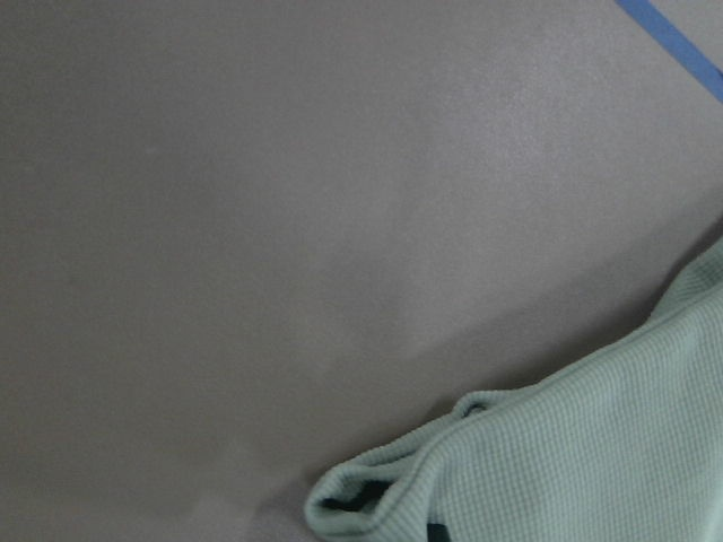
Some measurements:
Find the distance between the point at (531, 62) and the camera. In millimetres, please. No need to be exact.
Around 178 millimetres
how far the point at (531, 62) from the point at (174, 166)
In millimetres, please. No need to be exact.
Around 122 millimetres
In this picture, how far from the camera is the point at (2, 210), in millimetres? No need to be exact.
Around 132 millimetres
